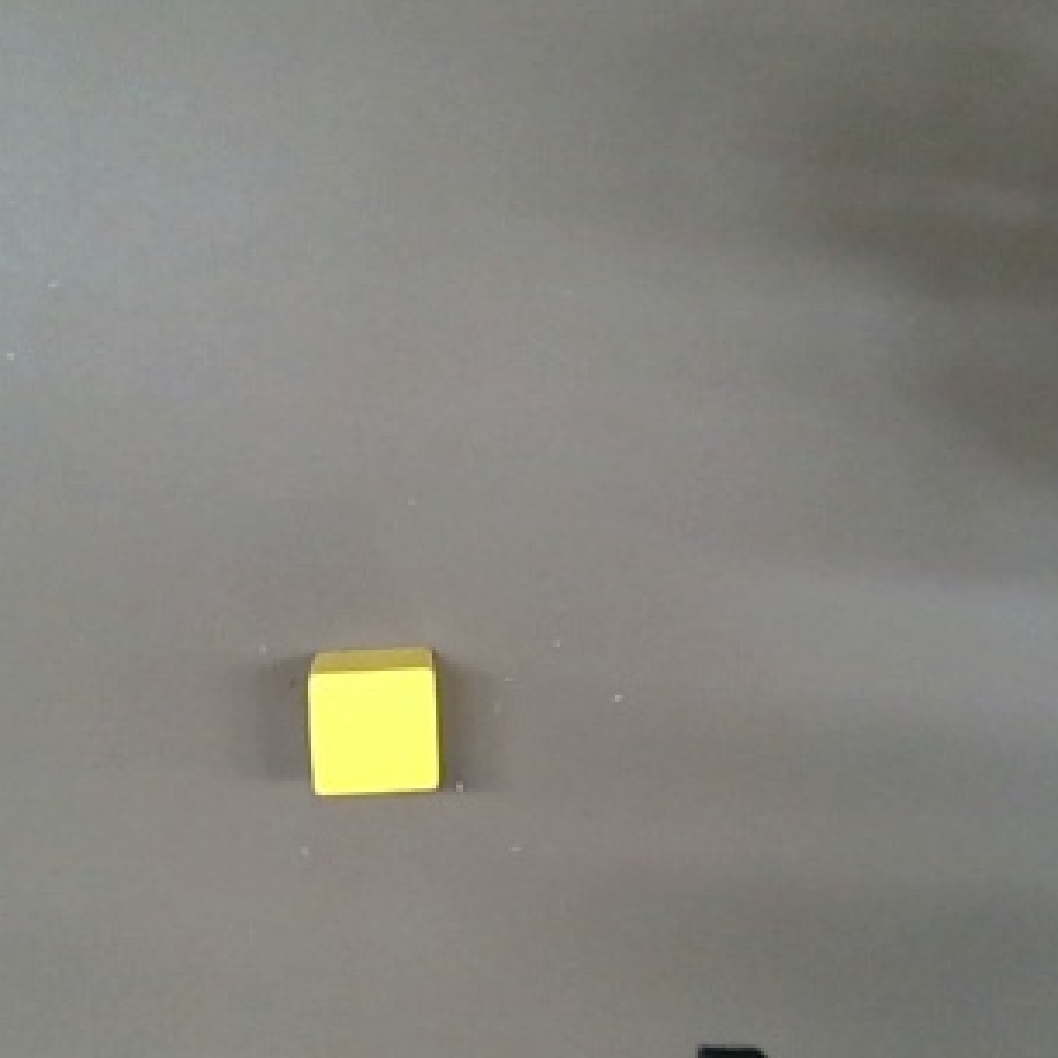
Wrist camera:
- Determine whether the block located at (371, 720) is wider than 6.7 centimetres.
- no
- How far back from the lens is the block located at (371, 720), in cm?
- 52.3 centimetres
